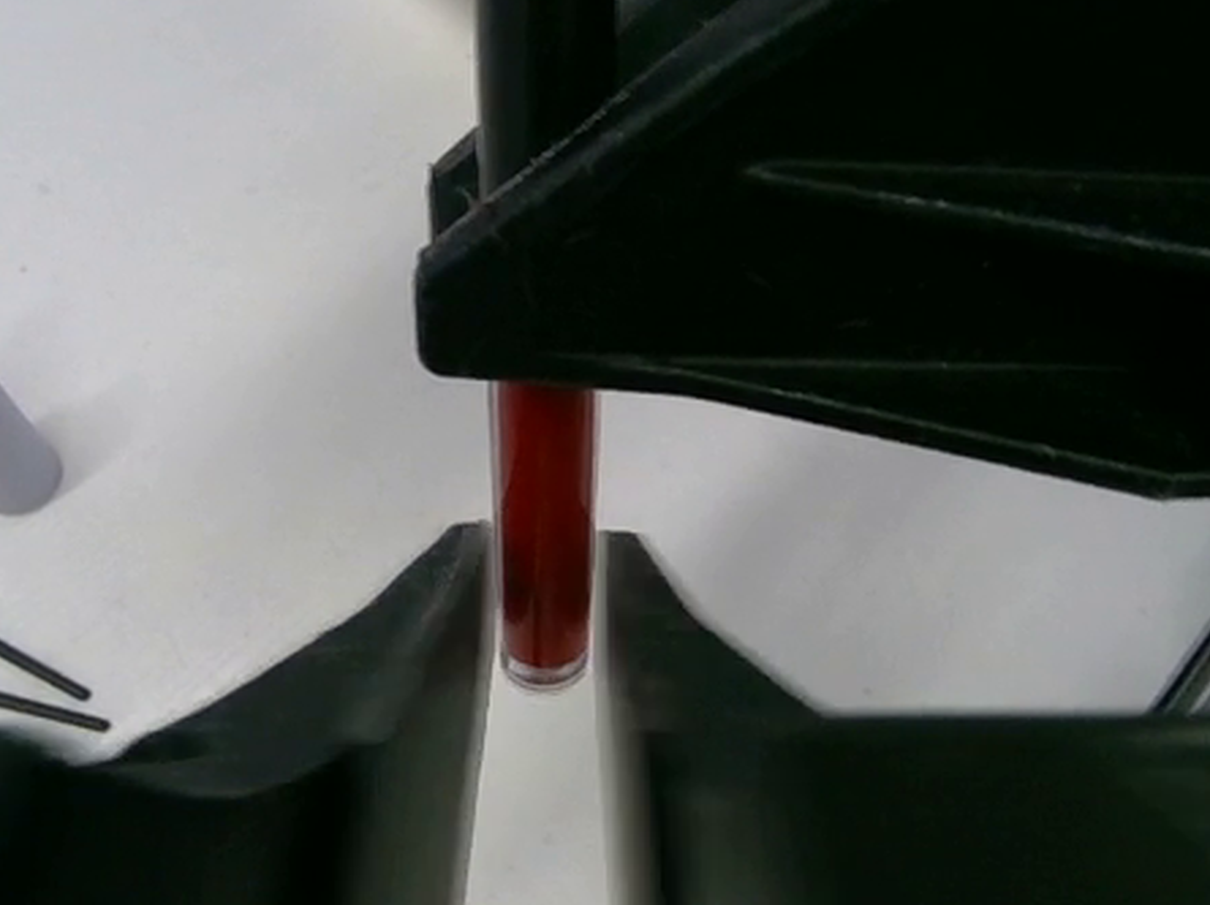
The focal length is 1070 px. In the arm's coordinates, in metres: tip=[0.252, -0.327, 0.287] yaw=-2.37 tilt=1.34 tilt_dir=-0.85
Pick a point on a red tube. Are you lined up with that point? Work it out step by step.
Red tube: pixel (542, 536)
Going straight down, the gripper lands at: (545, 551)
Error right in the picture: about -0.003 m
Error up in the picture: about -0.004 m
Picture right, in the arm's axes = (cos(yaw), sin(yaw)) = (cos(-2.37), sin(-2.37)) = (-0.717, -0.697)
Picture up, in the arm's axes = (-sin(yaw), cos(yaw)) = (0.697, -0.717)
Move = error right * picture right + error up * picture up = -0.003 * (-0.717, -0.697) + (-0.004) * (0.697, -0.717) = (-0.001, 0.005) m
New position = tip + move = (0.252, -0.327) + (-0.001, 0.005) = (0.251, -0.322) m
Length of the move = sqrt((-0.001)^2 + 0.005^2) = 0.005 m
Lined up (within 0.02 m)? 0.005 < 0.02, so yes
